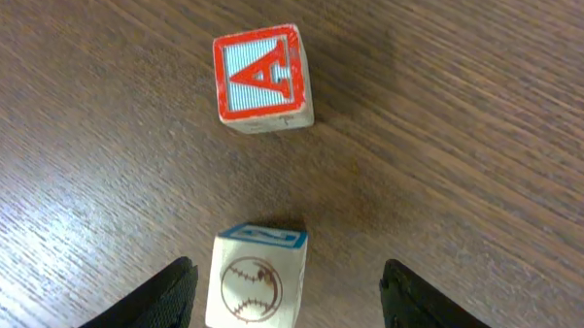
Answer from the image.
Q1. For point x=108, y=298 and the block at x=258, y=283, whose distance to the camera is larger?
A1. Probably point x=108, y=298.

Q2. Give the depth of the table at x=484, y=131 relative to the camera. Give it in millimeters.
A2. About 123 millimeters from the camera.

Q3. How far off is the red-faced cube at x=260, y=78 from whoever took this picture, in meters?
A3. The red-faced cube at x=260, y=78 sits about 0.106 meters away.

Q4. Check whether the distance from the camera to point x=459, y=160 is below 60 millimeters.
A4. no

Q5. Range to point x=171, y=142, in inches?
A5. Close to 5.6 inches.

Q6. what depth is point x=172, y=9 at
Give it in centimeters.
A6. Around 14.6 centimeters.

